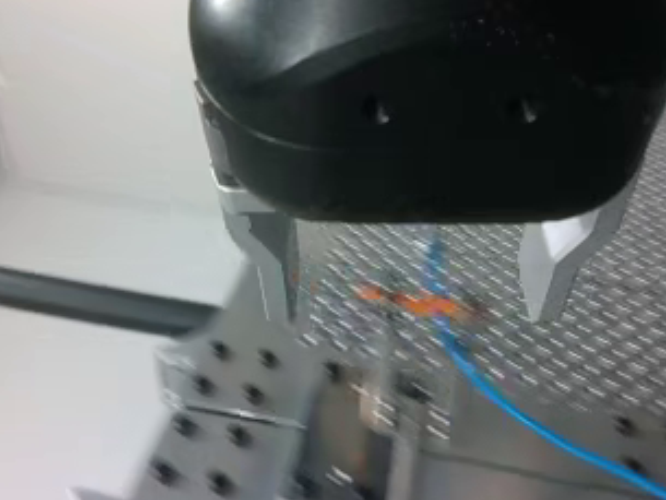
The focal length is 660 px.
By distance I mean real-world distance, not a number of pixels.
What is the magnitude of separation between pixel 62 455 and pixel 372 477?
1031mm

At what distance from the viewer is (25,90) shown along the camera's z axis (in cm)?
172.2

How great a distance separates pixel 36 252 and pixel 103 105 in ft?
1.312

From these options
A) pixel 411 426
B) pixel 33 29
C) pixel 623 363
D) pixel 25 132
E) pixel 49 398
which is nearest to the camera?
pixel 411 426

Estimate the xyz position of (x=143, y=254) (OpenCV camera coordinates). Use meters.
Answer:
(-0.477, 0.011, 1.691)

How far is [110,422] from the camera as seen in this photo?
1269mm

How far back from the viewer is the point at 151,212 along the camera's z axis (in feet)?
6.056

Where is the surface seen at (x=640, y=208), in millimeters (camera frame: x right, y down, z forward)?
(280, -38, 596)

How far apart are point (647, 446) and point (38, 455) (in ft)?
3.669

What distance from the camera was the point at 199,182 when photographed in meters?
1.784

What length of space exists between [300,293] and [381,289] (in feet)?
0.192

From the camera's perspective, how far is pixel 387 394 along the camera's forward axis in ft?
1.280

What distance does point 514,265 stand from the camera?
510 mm

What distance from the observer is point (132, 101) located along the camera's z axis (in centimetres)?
168.2

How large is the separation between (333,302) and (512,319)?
12.5 centimetres

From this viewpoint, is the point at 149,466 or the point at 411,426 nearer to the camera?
the point at 149,466

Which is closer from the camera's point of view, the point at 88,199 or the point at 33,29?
the point at 33,29

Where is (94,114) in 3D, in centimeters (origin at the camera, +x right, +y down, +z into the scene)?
(-60.3, -34.3, 172.4)

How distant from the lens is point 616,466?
35.5 centimetres

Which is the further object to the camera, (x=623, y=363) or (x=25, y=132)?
(x=25, y=132)

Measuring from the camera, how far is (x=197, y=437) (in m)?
0.360

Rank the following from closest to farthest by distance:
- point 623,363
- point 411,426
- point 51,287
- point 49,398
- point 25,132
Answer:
point 411,426 < point 623,363 < point 51,287 < point 49,398 < point 25,132

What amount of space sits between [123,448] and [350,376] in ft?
3.154
